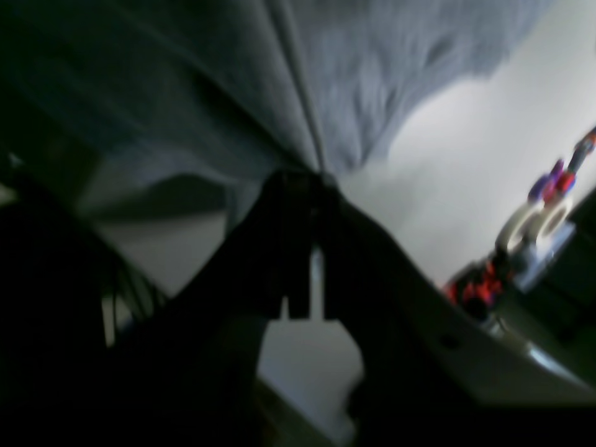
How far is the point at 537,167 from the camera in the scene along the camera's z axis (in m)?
0.582

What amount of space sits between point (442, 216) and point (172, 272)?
372mm

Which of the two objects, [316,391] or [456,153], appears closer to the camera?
[456,153]

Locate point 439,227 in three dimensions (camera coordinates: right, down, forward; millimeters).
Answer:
(197, 6, 467)

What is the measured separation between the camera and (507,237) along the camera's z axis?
0.662 metres

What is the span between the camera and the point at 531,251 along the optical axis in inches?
29.93

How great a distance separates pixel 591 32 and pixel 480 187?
9.34 inches

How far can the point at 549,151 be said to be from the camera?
577 millimetres

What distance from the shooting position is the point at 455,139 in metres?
0.362

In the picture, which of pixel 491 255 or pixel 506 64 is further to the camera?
pixel 491 255

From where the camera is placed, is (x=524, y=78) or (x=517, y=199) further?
(x=517, y=199)

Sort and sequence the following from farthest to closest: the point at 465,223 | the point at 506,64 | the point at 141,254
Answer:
the point at 465,223 → the point at 506,64 → the point at 141,254

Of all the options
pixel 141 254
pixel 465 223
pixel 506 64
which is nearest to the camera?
pixel 141 254

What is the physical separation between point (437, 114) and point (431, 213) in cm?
14.9

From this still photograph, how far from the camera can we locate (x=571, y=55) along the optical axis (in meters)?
0.421

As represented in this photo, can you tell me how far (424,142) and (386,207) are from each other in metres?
0.074

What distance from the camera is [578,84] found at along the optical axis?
488 mm

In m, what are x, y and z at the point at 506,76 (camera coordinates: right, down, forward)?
(0.222, -0.156, 0.351)

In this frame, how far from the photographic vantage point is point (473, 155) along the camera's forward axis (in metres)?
0.408

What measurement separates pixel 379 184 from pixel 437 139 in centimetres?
8.3

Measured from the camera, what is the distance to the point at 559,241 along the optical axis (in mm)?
821

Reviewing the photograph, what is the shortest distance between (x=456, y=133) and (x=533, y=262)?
2.024 feet

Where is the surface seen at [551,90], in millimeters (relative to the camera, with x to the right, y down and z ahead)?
(339, -178, 438)
